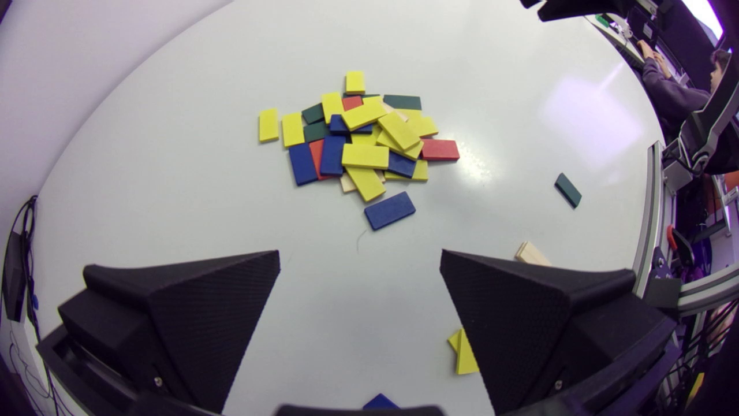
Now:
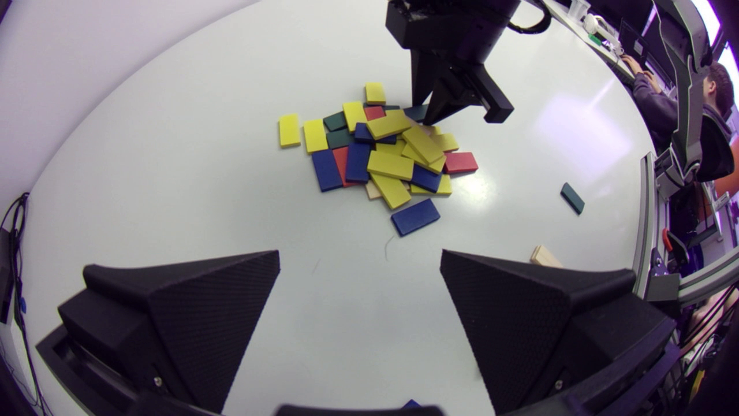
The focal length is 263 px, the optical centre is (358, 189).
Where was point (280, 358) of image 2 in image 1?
[257, 346]
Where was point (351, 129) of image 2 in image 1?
[327, 121]
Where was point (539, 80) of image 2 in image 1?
[539, 62]
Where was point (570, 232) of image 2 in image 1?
[563, 227]
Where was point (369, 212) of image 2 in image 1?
[342, 206]
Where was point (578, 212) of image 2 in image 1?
[574, 206]
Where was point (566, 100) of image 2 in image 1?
[568, 83]
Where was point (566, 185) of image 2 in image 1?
[561, 175]
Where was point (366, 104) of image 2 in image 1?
[345, 94]
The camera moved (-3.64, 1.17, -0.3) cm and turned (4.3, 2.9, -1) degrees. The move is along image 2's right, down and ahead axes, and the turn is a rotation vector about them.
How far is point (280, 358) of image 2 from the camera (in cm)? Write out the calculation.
Match in image 1: (257, 346)
Lens distortion: too large to triangulate
Estimated depth ≈ 17.4 cm
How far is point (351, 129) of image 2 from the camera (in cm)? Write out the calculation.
Match in image 1: (327, 121)
Lens distortion: small
Without the rotation = (327, 121) rotated by (-4.3, -2.9, 1) degrees = (315, 141)
Parallax in x = 315 - 351 = -36 px
Pixels from centre = 315 - 358 = -43 px
Depth = (focal length · move right - pixels from centre · move ahead) / parallax = (263 · (-3.64) - (-43) · (-0.3)) / (-36) = (-957.32 - 12.9) / (-36) = -970.22 / (-36) = 27.0 cm
